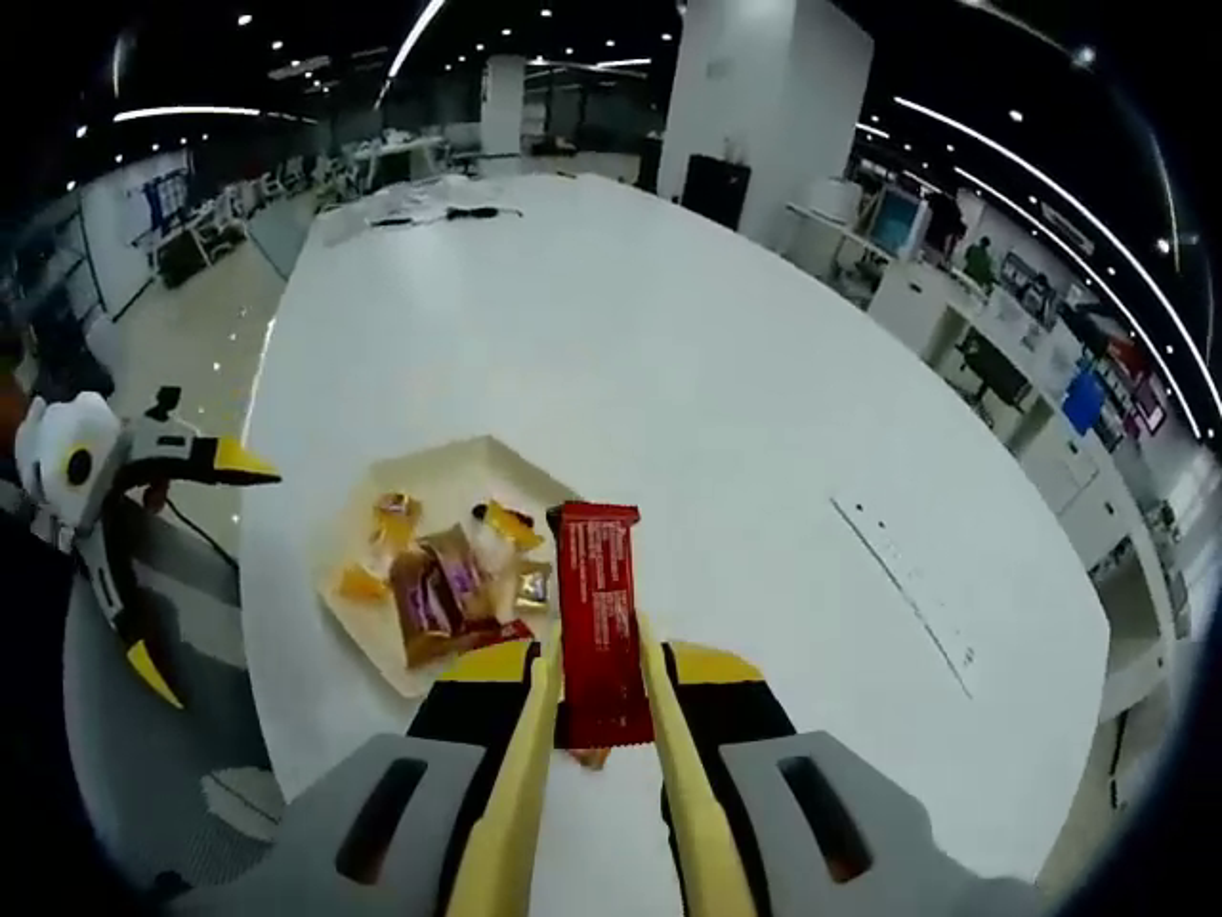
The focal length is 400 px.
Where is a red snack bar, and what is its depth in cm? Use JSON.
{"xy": [602, 621], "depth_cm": 13.0}
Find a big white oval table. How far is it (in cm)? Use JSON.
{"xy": [726, 383], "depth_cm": 48.8}
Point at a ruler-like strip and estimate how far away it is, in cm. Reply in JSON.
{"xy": [917, 593], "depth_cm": 31.5}
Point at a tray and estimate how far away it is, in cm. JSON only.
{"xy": [445, 465], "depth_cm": 33.1}
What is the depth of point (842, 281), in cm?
236.8
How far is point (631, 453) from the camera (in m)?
0.392
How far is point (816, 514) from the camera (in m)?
0.369
